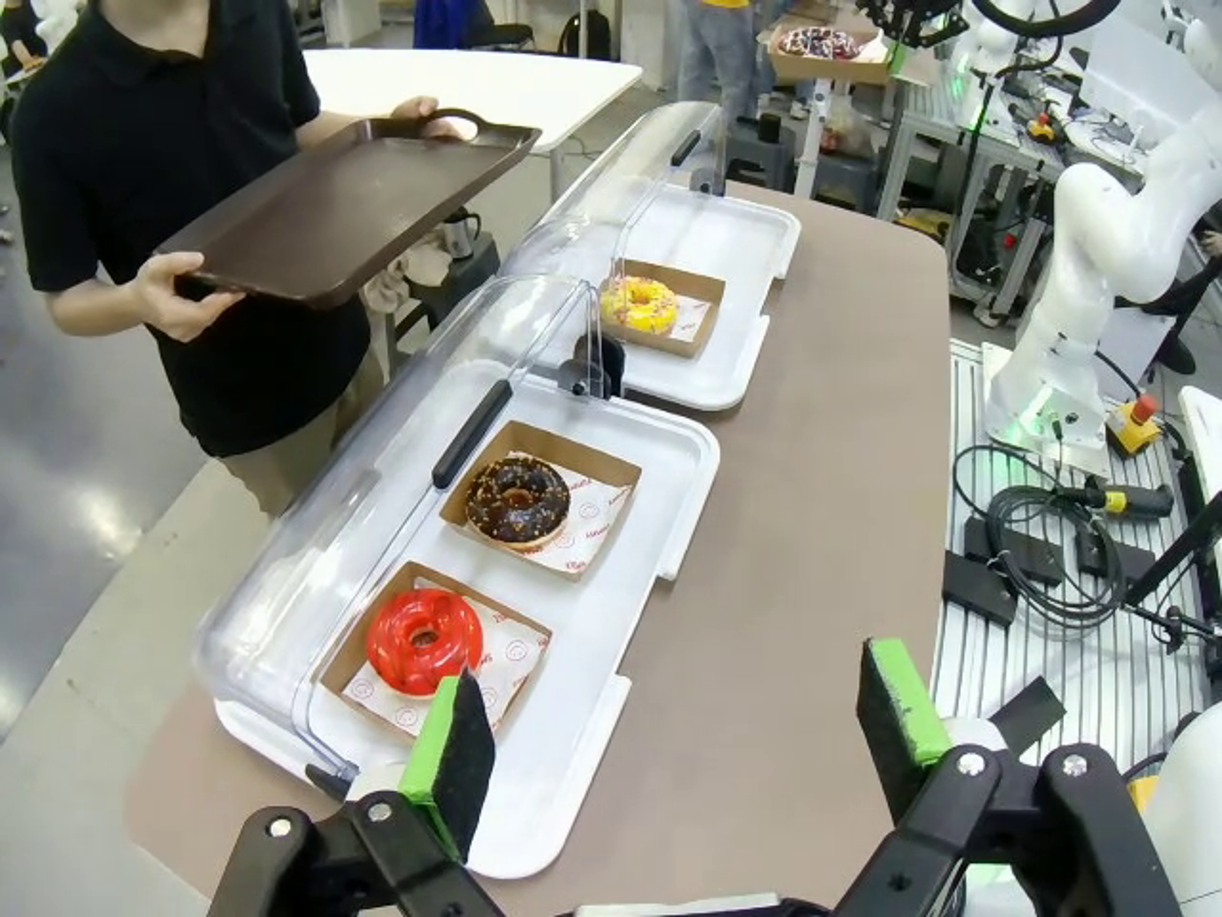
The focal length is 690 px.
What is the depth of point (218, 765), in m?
0.461
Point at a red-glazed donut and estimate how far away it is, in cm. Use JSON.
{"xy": [426, 635], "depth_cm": 52.1}
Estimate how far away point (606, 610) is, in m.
0.564
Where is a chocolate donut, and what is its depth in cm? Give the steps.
Position in the image: (520, 495)
Opposite edges: (475, 480), (562, 523)
Span in the image = √((562 − 475)² + (523 − 480)²) = 97 px
Actual span ≈ 9.0 cm
Distance from the camera = focal length × actual span / span in the image = 690 × 9.0 / 97 = 64.0 cm
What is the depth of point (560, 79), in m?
1.508
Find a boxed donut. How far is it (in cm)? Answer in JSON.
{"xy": [600, 482], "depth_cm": 64.9}
